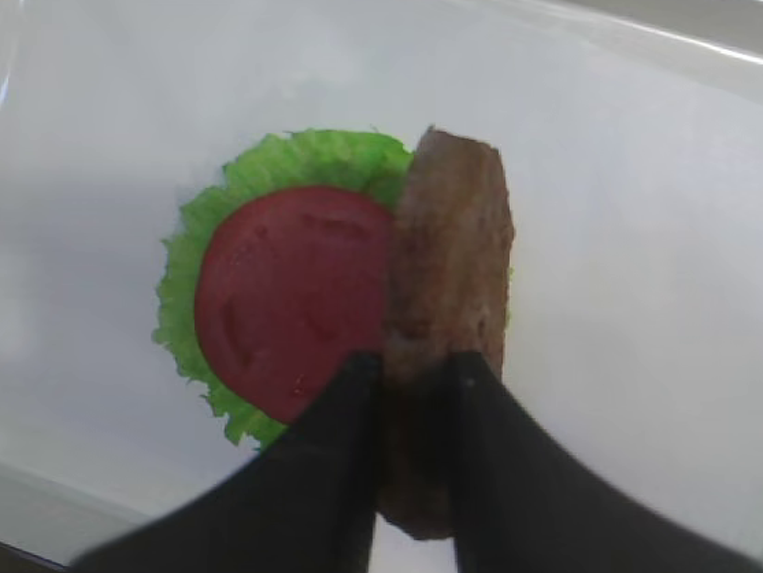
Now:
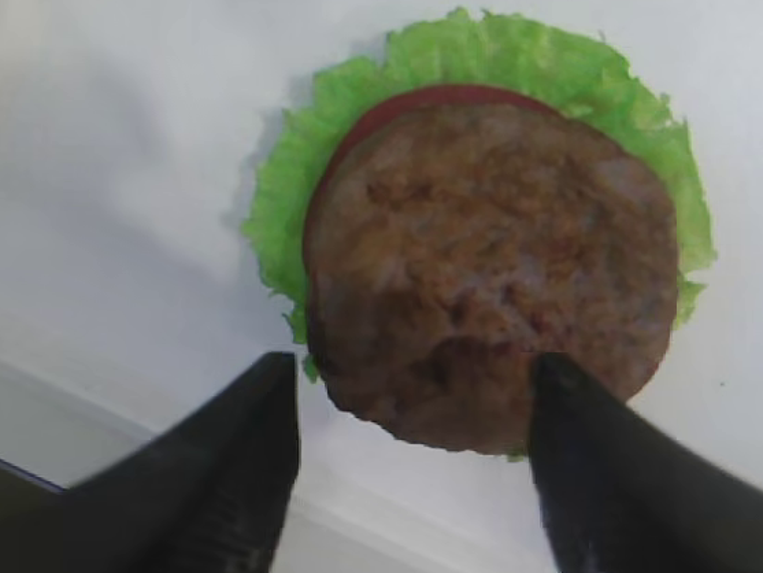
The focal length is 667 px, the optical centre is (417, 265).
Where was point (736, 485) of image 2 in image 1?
on the gripper
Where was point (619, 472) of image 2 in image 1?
on the gripper
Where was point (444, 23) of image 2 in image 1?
[261, 149]
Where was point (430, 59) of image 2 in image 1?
[262, 175]
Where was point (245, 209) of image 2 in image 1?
[159, 319]
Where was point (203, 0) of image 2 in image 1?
[92, 169]
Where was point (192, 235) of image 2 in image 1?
[124, 348]
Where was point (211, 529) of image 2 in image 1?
on the gripper
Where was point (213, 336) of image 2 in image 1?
[158, 426]
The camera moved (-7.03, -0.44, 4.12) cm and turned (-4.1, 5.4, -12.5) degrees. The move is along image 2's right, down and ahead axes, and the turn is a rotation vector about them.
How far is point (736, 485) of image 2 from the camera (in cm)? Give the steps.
Same point in image 1: it moves with the camera, so can't triangulate
Depth by eye: about 7.5 cm
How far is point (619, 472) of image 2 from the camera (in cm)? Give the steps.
Same point in image 1: it moves with the camera, so can't triangulate
Depth by eye: about 7.8 cm
